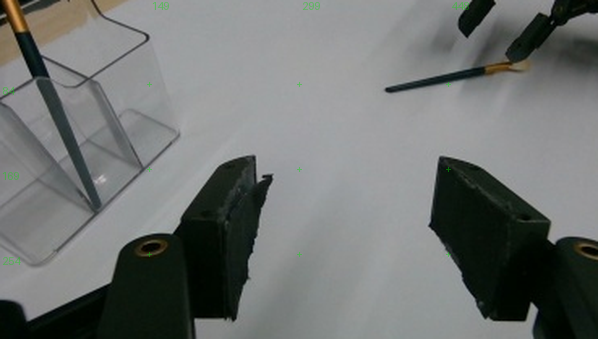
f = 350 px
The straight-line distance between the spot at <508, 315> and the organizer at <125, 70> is 214 mm.
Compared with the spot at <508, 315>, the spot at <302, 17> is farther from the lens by 318 mm.
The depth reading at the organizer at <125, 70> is 205 mm.
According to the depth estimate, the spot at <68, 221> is 225 mm from the camera.
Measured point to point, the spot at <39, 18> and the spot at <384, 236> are 249 mm apart.
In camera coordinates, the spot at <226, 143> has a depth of 278 mm.
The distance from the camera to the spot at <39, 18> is 210 mm.
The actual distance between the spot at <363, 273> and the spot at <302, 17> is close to 295 mm.
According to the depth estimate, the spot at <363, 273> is 218 mm from the camera.
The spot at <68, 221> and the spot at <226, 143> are 114 mm apart.
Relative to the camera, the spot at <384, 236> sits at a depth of 234 mm.
